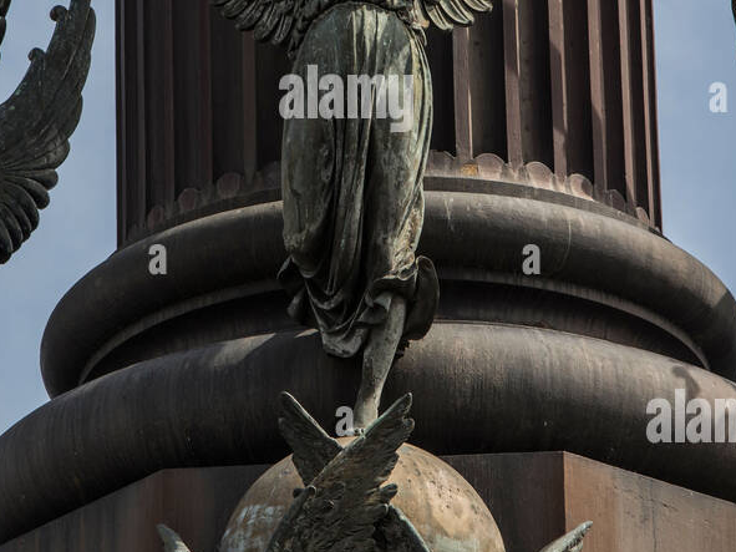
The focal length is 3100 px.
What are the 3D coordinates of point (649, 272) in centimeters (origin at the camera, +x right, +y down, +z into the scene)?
(166, -2, 1827)

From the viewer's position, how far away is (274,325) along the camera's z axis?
58.7ft

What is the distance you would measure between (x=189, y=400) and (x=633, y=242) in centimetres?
285

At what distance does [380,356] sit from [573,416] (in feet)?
3.94

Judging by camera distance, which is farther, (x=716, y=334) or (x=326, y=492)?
(x=716, y=334)

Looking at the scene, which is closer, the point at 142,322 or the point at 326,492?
the point at 326,492

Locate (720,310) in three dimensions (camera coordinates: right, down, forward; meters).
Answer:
(2.13, 0.21, 18.77)

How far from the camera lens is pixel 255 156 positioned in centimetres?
1864

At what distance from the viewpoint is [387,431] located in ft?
50.9

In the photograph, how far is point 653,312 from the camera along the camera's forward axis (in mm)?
18456

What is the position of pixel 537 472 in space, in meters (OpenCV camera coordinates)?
(0.90, 1.05, 16.57)

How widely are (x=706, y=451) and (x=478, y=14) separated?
9.95ft

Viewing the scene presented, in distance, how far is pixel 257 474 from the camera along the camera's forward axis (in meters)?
16.9

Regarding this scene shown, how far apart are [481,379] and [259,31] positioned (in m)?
2.41

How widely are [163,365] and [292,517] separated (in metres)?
2.42

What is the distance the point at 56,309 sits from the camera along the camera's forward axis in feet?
63.2

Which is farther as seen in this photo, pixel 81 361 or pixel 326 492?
pixel 81 361

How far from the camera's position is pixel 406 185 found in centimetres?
1684

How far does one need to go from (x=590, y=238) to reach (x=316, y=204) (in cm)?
202

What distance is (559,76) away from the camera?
1880 cm

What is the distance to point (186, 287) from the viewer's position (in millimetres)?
18212
